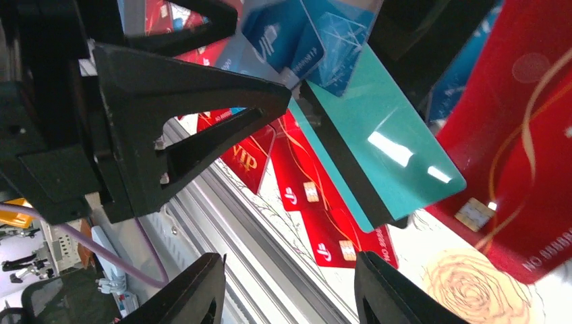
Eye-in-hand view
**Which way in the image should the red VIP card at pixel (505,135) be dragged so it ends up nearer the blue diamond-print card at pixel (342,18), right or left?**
Left.

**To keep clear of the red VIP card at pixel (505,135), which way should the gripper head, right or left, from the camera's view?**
Left.

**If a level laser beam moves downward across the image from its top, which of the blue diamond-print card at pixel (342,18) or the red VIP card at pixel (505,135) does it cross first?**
The blue diamond-print card.

